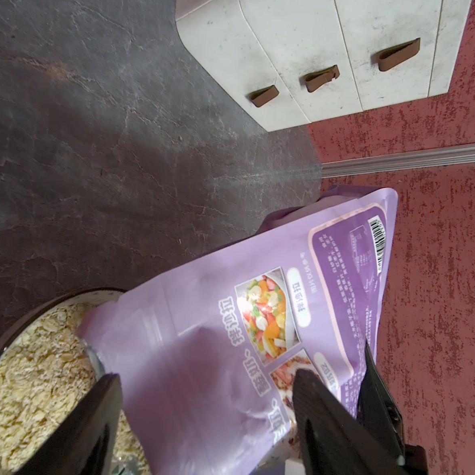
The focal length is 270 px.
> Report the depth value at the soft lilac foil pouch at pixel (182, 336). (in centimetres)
11.9 cm
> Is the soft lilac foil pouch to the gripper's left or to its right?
left
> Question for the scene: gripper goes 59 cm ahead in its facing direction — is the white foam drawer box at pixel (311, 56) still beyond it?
nope
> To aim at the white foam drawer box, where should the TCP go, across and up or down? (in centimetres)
right: 11.7 cm and up: 11.5 cm
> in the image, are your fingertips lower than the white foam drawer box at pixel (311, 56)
yep
